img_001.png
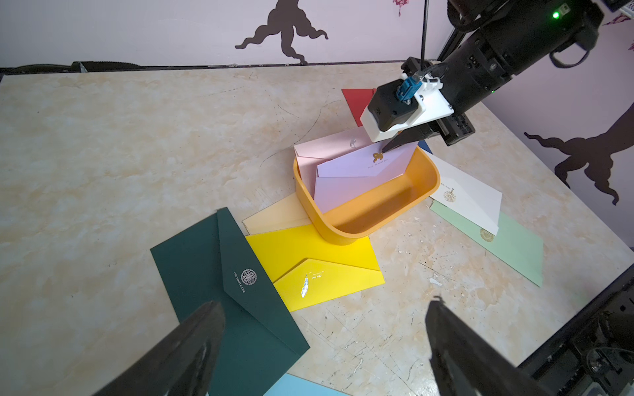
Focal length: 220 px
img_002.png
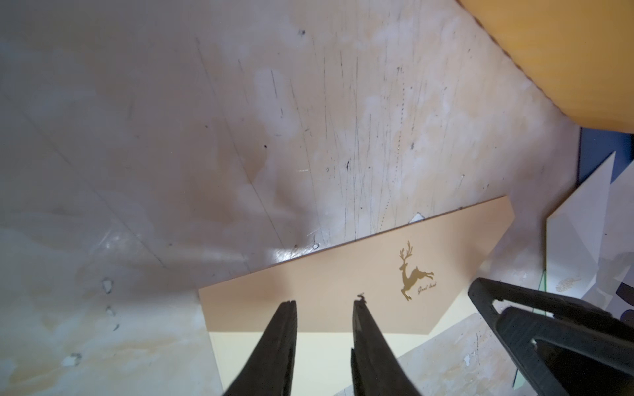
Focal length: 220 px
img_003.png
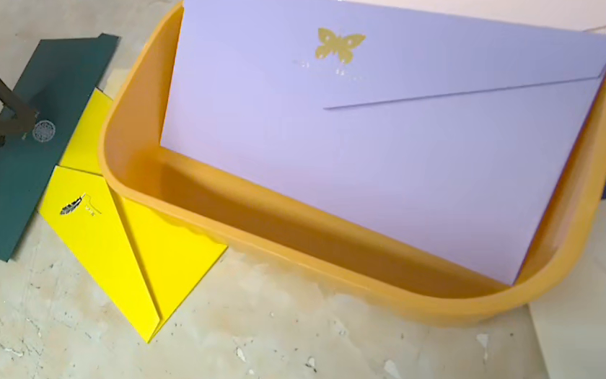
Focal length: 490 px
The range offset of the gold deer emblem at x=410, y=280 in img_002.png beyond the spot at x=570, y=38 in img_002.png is 6.2 cm.
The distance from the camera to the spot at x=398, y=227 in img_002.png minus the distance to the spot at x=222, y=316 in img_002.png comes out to 3.3 cm.
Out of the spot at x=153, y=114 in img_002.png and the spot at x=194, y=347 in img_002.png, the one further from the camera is the spot at x=194, y=347 in img_002.png.
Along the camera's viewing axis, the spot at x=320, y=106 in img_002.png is 9.4 cm out.
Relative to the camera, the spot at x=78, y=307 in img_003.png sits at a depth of 31.7 cm.
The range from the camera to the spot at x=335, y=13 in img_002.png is 8.6 cm.
